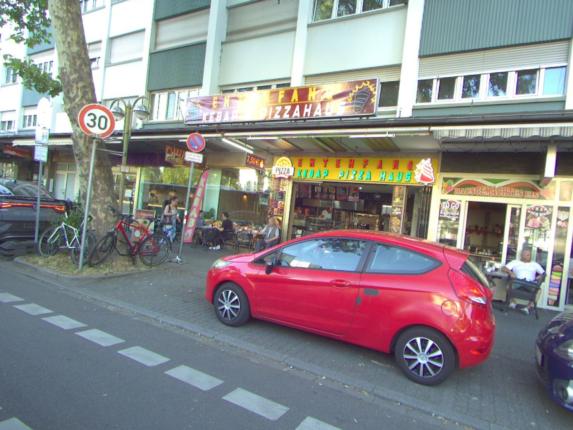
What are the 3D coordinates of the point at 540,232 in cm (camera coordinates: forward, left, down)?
(796, -581, 39)

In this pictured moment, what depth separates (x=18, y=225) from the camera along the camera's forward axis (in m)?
8.11

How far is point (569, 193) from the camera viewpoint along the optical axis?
7.61m

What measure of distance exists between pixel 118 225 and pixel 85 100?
2307 mm

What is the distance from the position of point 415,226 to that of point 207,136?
7.83m

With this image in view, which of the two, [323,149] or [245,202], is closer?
[323,149]

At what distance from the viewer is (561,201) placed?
766cm

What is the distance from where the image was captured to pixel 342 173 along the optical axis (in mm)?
10298

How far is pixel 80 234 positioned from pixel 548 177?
8963 mm

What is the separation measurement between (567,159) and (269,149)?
25.3 feet

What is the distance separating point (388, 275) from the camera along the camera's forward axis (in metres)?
3.83

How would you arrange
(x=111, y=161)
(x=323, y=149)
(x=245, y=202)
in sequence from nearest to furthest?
(x=111, y=161) → (x=323, y=149) → (x=245, y=202)

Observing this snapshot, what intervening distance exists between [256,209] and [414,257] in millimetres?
11636

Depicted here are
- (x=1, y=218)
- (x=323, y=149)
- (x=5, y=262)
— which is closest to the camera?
(x=5, y=262)

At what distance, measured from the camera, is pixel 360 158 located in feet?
33.0

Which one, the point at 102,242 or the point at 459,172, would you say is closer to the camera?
the point at 102,242

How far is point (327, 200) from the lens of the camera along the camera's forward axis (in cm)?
1499

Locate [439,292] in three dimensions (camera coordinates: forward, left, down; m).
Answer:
(3.59, -1.58, 0.77)

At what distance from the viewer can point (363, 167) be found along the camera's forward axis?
9.99 m

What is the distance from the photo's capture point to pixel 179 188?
72.7 ft

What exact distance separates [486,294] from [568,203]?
588 centimetres

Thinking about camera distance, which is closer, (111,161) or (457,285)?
(457,285)

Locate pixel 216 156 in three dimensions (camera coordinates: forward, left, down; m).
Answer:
(12.92, 2.52, -2.05)
